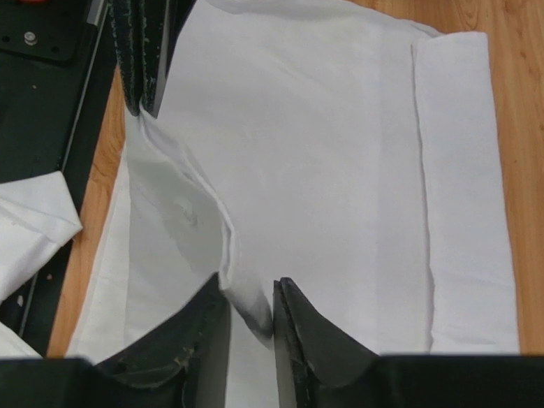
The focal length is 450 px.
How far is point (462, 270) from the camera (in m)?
0.41
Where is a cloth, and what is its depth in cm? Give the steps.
Position in the image: (322, 133)
Edges: (111, 204), (514, 300)
Apparent size = sqrt((514 - 111)^2 + (300 - 204)^2) = 414 px
Actual size ≈ 36.7 cm
Distance from the camera = focal length * actual size / apparent size = 450 * 36.7 / 414 = 39.9 cm
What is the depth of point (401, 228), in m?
0.41
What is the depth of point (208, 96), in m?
0.41
